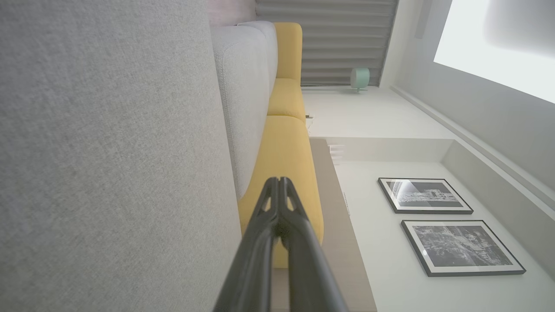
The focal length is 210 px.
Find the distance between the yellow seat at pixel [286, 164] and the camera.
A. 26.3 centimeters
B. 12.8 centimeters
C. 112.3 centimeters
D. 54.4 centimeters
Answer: C
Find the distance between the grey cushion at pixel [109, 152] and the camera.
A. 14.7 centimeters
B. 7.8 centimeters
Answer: A
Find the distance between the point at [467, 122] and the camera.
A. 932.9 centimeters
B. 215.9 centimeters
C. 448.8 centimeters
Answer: B
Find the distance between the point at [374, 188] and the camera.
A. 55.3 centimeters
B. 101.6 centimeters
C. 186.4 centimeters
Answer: C
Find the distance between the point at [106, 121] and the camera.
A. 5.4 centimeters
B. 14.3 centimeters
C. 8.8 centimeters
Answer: B
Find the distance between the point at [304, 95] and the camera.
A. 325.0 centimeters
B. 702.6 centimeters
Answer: A
